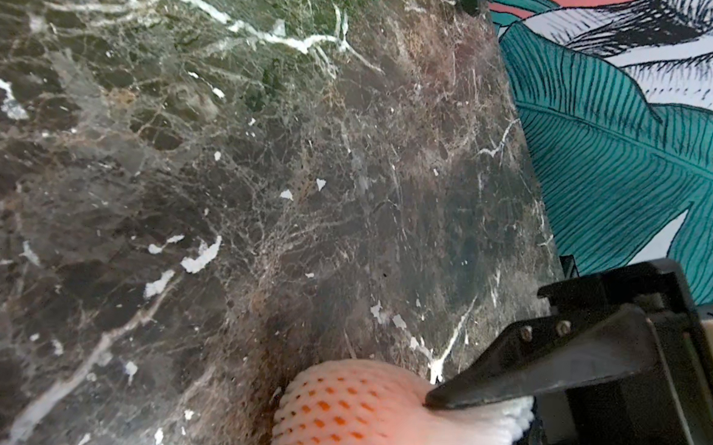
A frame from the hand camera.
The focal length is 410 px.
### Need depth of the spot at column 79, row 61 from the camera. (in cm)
It's 14.4 cm away.

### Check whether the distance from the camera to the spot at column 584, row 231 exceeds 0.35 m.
Yes

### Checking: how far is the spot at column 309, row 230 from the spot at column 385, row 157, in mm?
Best guess: 99 mm.

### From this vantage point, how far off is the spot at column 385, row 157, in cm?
Depth: 29.1 cm.

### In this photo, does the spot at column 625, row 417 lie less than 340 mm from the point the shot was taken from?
Yes

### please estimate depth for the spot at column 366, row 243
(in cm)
Close to 25.3 cm.

